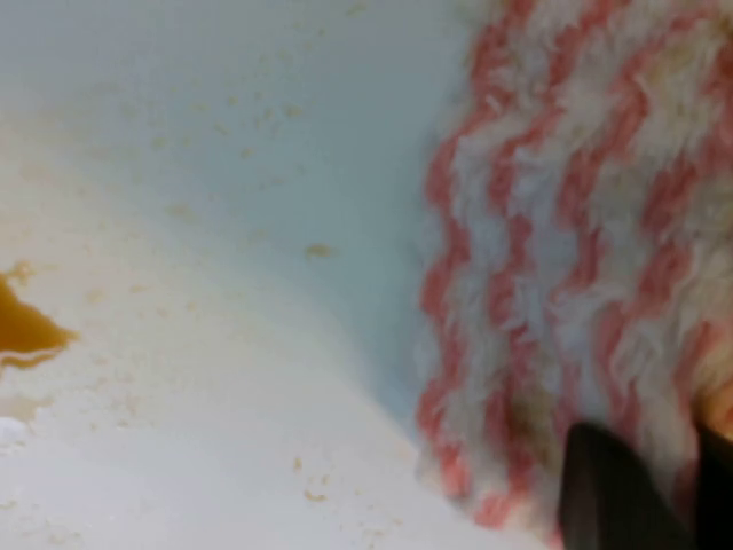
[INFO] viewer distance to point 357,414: 6 inches
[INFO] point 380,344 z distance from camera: 6 inches
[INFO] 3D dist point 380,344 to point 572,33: 3 inches
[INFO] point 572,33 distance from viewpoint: 5 inches
